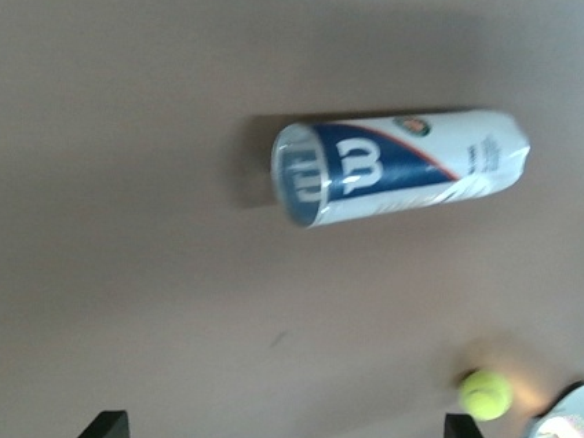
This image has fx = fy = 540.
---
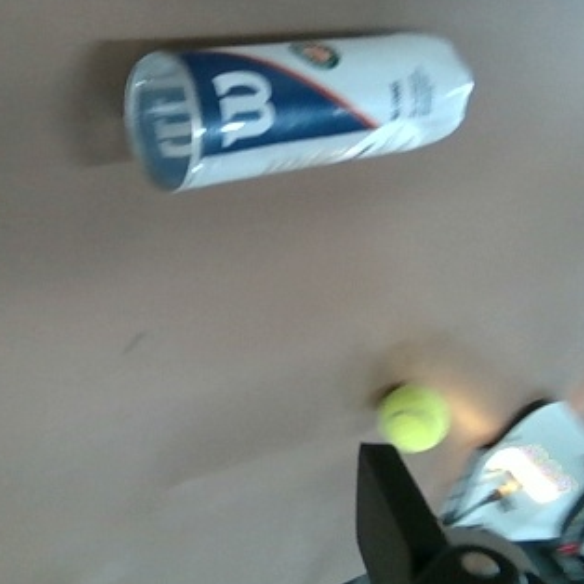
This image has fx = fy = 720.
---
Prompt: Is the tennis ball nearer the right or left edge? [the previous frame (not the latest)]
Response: right

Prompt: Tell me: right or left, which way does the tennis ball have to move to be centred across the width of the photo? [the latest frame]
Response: left

